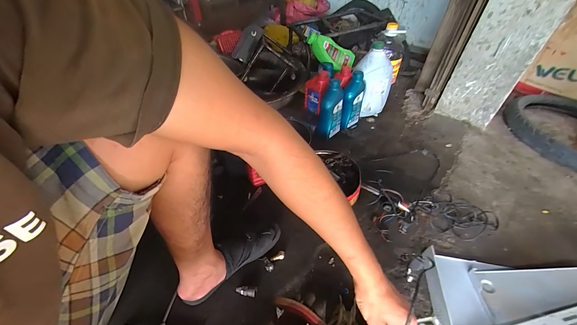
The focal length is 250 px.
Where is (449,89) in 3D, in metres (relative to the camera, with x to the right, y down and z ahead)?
(0.693, -0.316, 1.059)

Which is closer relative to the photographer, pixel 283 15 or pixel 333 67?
pixel 333 67

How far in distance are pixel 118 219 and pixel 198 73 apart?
18.8 centimetres

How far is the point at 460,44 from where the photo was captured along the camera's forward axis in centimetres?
95.4

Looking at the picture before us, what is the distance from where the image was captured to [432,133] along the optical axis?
103.0cm

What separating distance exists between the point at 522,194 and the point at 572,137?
510 mm

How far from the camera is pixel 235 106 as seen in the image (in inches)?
10.01

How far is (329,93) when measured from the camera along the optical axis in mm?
929

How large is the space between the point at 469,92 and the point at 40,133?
4.225ft

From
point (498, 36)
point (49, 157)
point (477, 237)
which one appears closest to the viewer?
point (49, 157)

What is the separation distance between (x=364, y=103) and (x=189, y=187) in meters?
0.954

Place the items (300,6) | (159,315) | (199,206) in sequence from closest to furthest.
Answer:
(199,206) < (159,315) < (300,6)

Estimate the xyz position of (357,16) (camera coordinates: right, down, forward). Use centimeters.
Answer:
(40.1, -85.0, 142.8)

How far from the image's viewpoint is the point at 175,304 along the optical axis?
0.576m

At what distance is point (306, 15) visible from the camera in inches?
63.84

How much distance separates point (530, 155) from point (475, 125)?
21.8 centimetres

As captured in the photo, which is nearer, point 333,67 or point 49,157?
point 49,157

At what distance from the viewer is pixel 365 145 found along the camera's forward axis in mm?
1004

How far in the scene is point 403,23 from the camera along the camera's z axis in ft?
5.178

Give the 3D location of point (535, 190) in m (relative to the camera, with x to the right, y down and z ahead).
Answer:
(0.849, 0.097, 0.843)

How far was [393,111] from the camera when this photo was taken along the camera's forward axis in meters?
1.180

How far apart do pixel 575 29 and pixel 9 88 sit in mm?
1786

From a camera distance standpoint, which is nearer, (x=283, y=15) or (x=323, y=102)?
(x=323, y=102)
